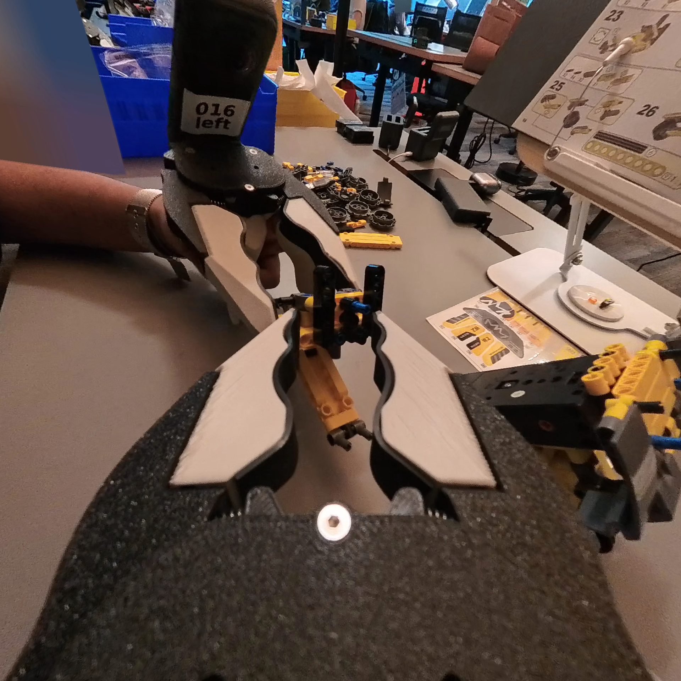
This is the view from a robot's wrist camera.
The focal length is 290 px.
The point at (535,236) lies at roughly 18 inches from the camera.
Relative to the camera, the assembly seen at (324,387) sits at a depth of 6 inches.
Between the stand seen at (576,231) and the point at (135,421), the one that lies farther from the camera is the stand seen at (576,231).
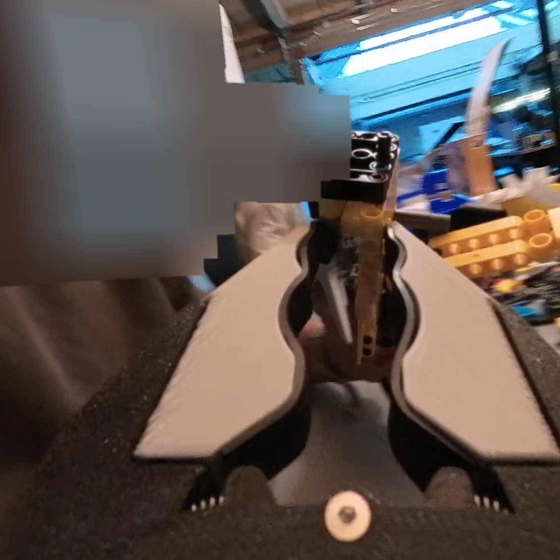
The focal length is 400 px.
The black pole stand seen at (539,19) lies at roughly 52 inches from the camera.
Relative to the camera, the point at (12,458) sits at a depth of 10 inches.
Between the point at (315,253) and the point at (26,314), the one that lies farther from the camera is the point at (26,314).
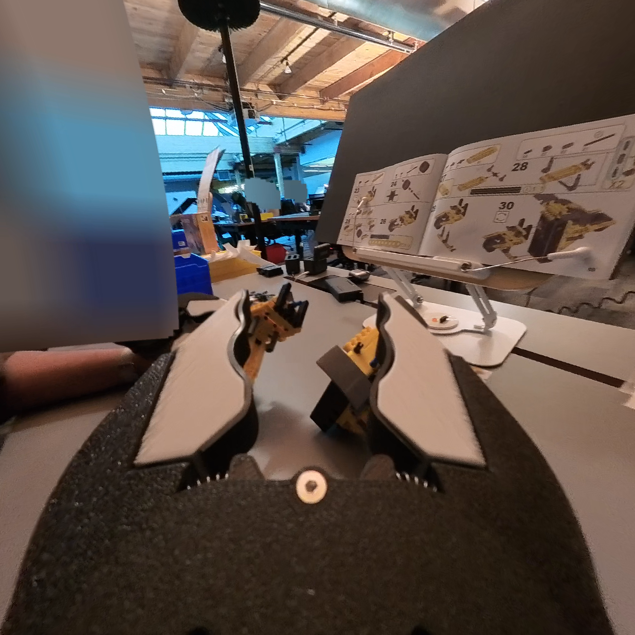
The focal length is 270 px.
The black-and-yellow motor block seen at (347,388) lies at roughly 7 inches from the camera.
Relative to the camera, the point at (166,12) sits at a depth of 141 inches.
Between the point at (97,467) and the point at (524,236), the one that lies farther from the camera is the point at (524,236).
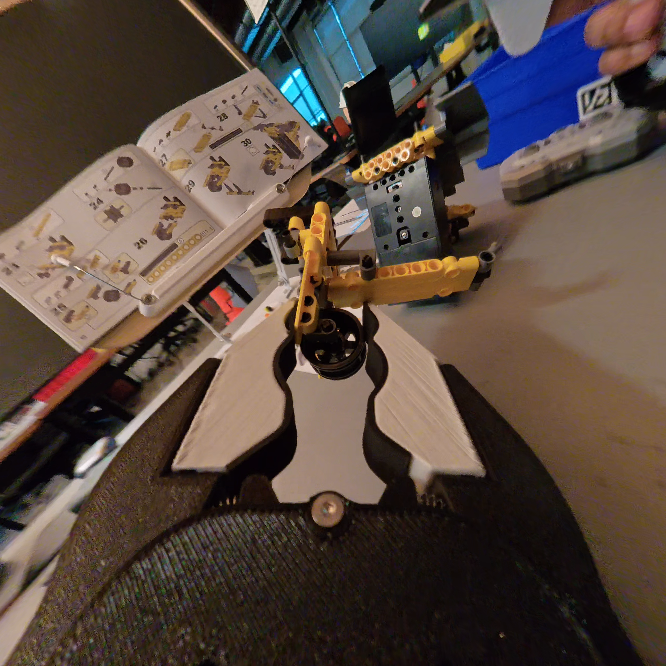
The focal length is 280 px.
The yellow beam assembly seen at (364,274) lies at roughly 5 inches from the camera.
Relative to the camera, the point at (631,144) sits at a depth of 9 inches.
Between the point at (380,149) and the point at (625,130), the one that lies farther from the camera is the point at (380,149).
